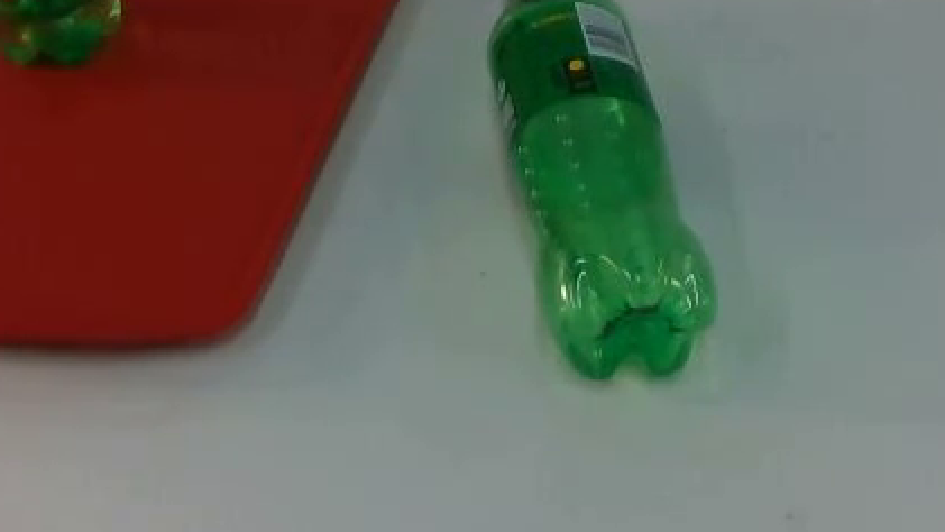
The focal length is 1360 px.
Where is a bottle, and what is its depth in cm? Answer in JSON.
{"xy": [625, 274], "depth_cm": 46.6}
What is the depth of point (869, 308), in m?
0.51
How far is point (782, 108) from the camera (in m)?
0.59
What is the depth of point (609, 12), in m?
0.55
